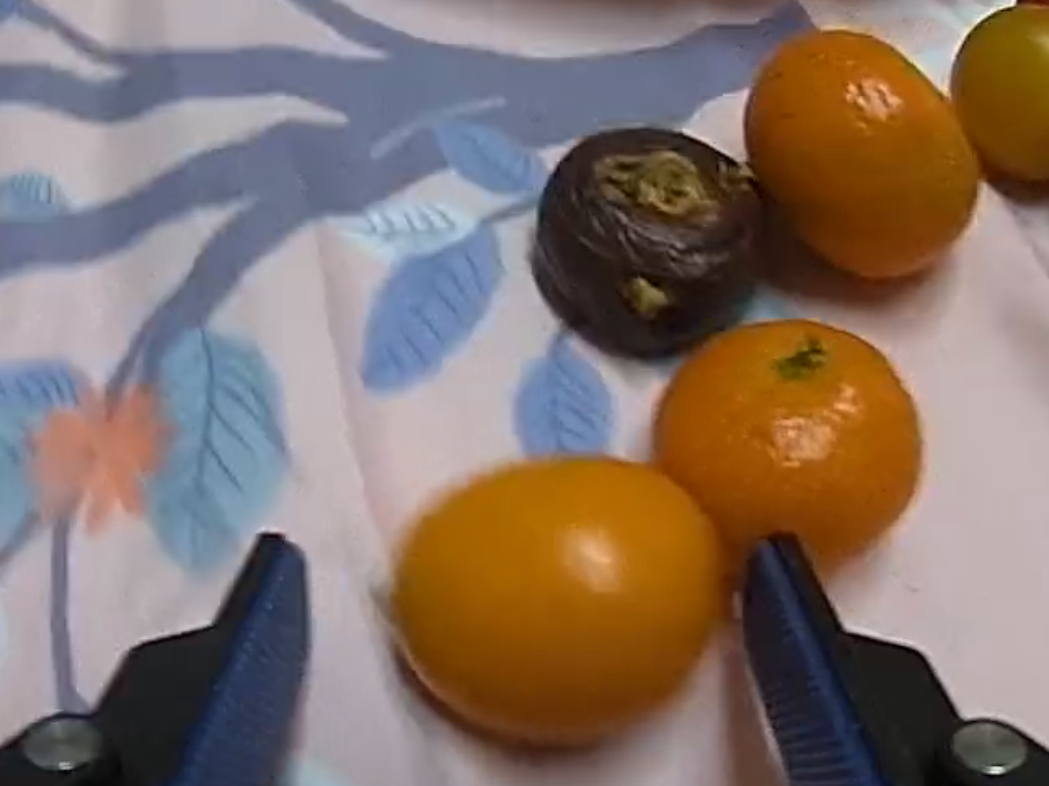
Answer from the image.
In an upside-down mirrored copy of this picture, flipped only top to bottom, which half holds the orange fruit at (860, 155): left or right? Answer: right
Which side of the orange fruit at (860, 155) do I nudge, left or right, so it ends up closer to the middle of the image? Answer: right
